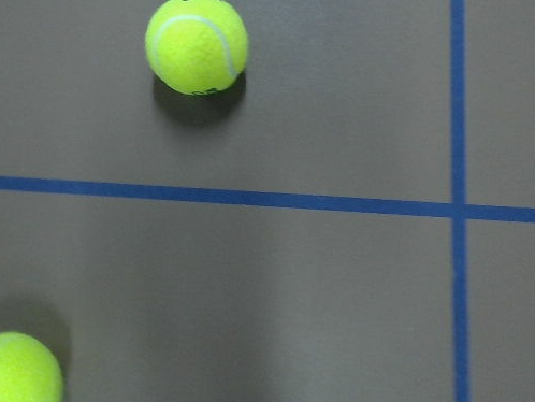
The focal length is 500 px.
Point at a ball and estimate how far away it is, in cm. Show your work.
Pixel: (198, 41)
Edge pixels: (145, 44), (247, 44)
Size in the image = 247 - 145 = 102 px
Physical size ≈ 6.7 cm
Distance from the camera = focal length * physical size / size in the image = 500 * 6.7 / 102 = 32.8 cm
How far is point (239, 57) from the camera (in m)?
0.326
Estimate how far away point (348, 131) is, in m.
0.360
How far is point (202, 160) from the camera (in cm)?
36.5
